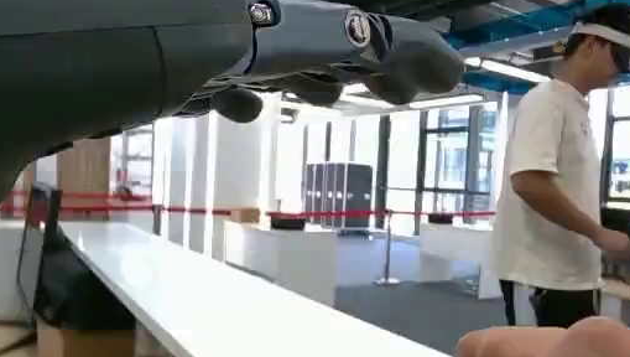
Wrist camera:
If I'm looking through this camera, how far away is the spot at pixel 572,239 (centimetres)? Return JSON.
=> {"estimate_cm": 155.3}
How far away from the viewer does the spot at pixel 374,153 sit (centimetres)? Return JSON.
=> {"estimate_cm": 522.7}
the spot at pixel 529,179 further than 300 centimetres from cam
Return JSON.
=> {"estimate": false}
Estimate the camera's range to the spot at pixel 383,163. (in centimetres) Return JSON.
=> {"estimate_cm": 521.7}
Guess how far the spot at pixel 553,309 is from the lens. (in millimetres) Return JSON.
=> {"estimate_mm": 1590}
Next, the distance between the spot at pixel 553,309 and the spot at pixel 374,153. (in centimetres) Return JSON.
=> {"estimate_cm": 369.6}
